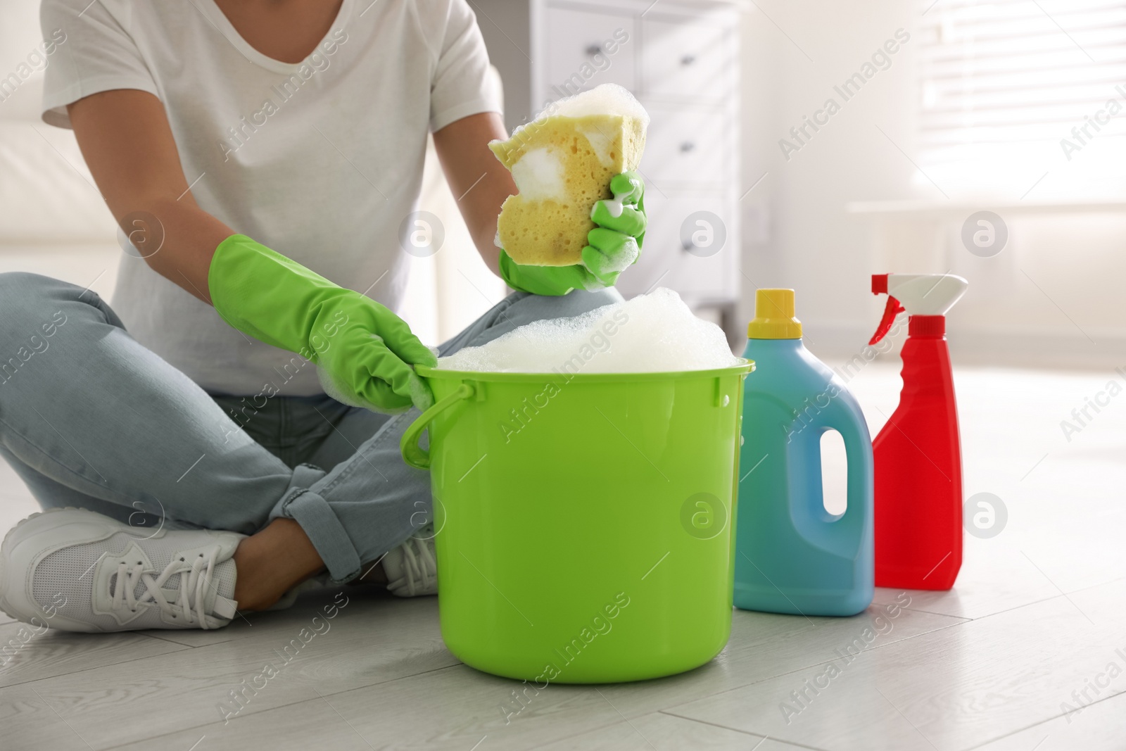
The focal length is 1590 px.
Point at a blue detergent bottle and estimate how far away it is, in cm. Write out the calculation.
Position in the image: (793, 481)
Edges: (780, 289), (813, 614)
Apparent size = √((813 − 780)² + (614 − 289)²) = 327 px
Physical size ≈ 30.2 cm
Distance = focal length × physical size / apparent size = 1590 × 30.2 / 327 = 146.8 cm
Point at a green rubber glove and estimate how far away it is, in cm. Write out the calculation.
Position in the image: (320, 324)
Edges: (212, 259), (433, 396)
Apparent size = √((433 − 212)² + (396 − 259)²) = 260 px
Physical size ≈ 22.6 cm
Distance = focal length × physical size / apparent size = 1590 × 22.6 / 260 = 138.2 cm
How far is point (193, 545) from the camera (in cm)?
148.8
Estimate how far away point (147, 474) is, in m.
1.513
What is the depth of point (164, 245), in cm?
148.6
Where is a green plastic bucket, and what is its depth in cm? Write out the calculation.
Position in the image: (583, 518)
Edges: (418, 369), (725, 643)
Apparent size = √((725 − 418)² + (643 − 369)²) = 411 px
Physical size ≈ 33.0 cm
Distance = focal length × physical size / apparent size = 1590 × 33.0 / 411 = 127.7 cm
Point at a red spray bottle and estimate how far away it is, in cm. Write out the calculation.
Position in the image: (920, 443)
Edges: (918, 587), (922, 274)
Apparent size = √((922 − 918)² + (587 − 274)²) = 313 px
Physical size ≈ 30.3 cm
Distance = focal length × physical size / apparent size = 1590 × 30.3 / 313 = 153.9 cm
